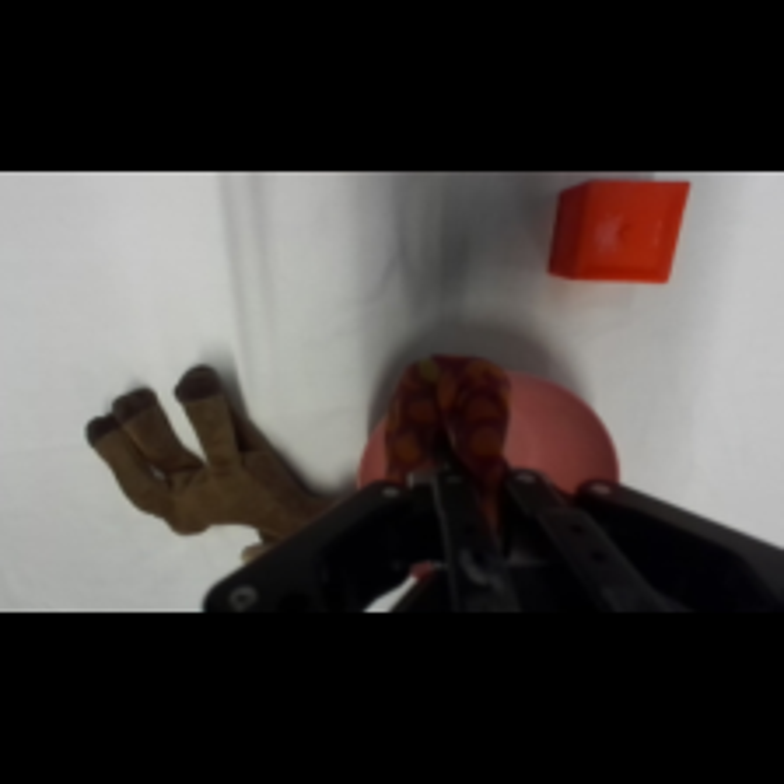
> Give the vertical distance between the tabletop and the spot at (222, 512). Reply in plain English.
Relative to the tabletop, the height of the spot at (222, 512) is 5.3 centimetres.
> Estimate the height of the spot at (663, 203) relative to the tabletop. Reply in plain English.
Relative to the tabletop, the height of the spot at (663, 203) is 5.1 centimetres.
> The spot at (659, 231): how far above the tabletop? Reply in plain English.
Relative to the tabletop, the height of the spot at (659, 231) is 5.2 centimetres.
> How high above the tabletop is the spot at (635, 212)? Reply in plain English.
Measured up from the tabletop, the spot at (635, 212) is at 5.1 centimetres.
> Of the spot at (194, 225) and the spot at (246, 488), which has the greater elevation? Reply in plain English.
Of the spot at (194, 225) and the spot at (246, 488), the spot at (246, 488) is higher.
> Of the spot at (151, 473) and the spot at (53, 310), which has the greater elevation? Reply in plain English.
The one that's higher is the spot at (151, 473).
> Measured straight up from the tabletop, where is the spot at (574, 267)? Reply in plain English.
The spot at (574, 267) is 5.0 centimetres above the tabletop.
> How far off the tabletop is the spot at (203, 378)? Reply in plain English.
The spot at (203, 378) is 3.4 centimetres above the tabletop.
